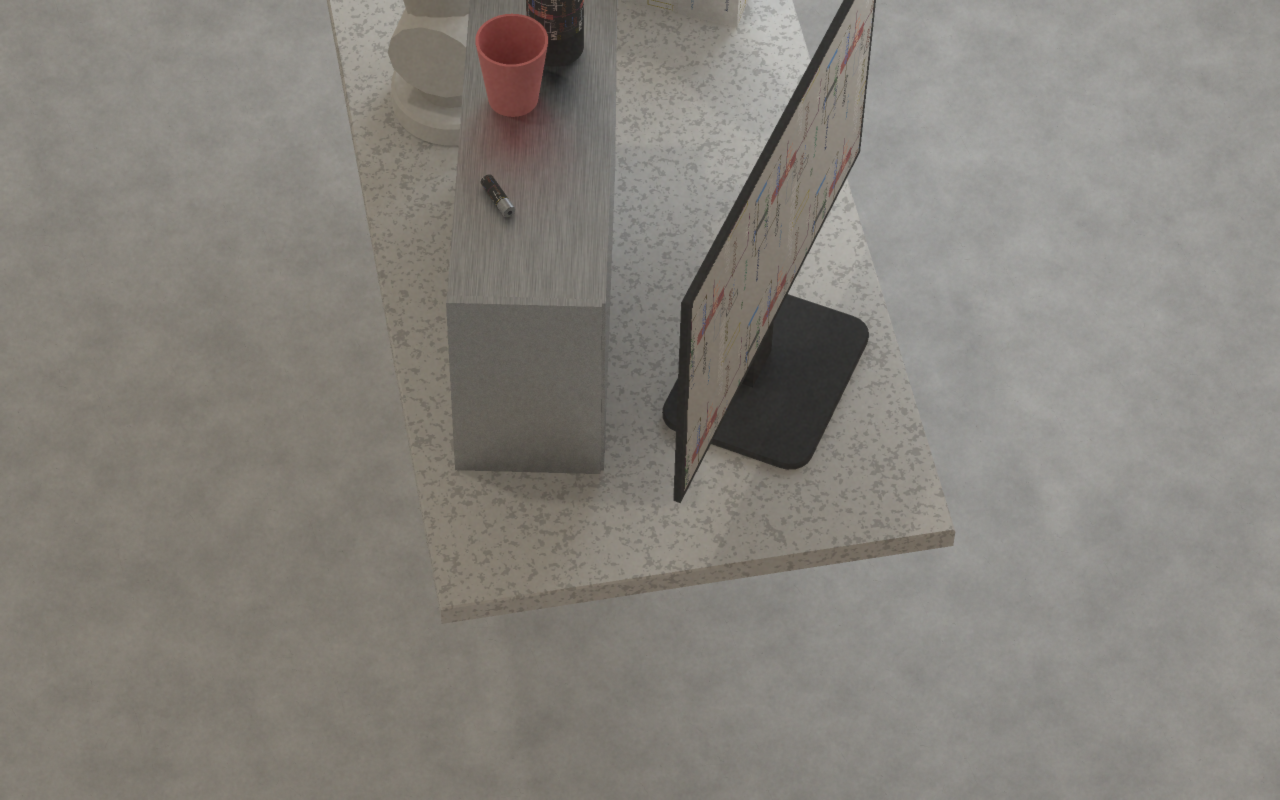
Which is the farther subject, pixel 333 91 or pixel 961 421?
pixel 333 91

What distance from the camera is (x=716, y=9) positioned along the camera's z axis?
3744 mm

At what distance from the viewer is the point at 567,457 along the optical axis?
131.50 inches

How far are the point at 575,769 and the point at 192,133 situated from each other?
3.830 ft

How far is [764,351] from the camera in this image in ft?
11.22

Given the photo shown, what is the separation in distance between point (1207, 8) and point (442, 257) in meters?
1.59

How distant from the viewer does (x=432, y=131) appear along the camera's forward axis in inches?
142.53

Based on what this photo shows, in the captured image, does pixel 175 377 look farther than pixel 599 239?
Yes

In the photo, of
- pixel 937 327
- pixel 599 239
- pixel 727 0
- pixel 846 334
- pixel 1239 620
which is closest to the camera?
pixel 599 239

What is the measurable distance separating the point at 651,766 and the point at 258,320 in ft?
2.84

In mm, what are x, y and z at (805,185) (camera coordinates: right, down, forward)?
(171, -222, 3287)

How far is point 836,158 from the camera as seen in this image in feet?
11.14

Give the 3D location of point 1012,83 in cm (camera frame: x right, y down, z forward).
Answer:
(53.4, -45.4, 455.8)

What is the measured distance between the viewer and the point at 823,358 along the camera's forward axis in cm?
344.8

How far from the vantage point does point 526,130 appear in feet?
10.76

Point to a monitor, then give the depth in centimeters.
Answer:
(739, 300), 316.6 centimeters

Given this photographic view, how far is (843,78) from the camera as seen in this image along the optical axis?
129.60 inches

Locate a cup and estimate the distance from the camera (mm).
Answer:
(512, 62), 3300 mm

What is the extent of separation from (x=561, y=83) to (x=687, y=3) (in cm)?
47.4
